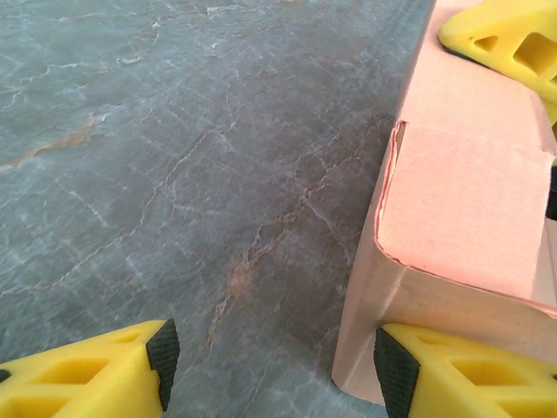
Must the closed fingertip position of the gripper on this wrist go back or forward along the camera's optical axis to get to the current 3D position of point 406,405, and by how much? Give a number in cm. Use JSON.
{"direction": "back", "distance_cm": 1.8}

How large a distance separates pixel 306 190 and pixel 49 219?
0.409 ft

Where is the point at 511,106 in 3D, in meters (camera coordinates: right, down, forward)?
(0.069, -0.030, 0.099)

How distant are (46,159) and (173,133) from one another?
59 millimetres

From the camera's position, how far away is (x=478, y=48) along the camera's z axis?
4.39 inches

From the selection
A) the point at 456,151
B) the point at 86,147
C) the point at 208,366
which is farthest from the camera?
the point at 86,147

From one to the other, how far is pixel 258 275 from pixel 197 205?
0.144 ft

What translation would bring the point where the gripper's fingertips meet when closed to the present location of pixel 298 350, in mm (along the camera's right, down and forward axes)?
(9, 25, 51)

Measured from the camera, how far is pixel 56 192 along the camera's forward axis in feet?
0.461

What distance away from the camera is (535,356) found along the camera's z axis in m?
0.077

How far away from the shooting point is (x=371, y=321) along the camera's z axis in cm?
9.0

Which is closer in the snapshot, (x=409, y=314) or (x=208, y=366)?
(x=409, y=314)

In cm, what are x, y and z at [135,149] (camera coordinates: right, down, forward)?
(-6.8, -2.9, 16.6)

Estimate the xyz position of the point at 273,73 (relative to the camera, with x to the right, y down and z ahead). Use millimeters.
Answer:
(0, -97, 242)

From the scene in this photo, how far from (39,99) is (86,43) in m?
0.051

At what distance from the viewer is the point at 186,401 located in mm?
120

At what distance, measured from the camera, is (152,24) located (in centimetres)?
22.1

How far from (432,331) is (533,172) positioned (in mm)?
46

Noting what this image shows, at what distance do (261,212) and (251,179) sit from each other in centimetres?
2.0

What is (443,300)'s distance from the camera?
75mm

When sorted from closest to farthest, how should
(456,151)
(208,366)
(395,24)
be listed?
(456,151) < (208,366) < (395,24)

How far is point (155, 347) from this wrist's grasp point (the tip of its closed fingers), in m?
0.033

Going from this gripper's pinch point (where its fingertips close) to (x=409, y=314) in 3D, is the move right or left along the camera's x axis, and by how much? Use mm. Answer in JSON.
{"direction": "right", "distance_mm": 31}

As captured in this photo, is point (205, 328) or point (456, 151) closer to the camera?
point (456, 151)

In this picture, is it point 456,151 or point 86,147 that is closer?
point 456,151

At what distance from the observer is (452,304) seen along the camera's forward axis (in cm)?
7.5

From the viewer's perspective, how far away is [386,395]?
88 millimetres
